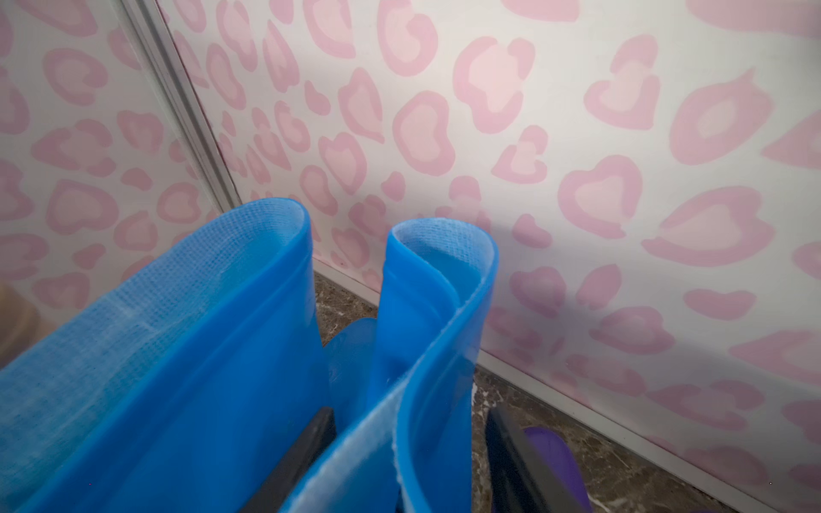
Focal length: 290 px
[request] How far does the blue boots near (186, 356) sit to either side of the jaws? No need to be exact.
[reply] left: 0.07 metres
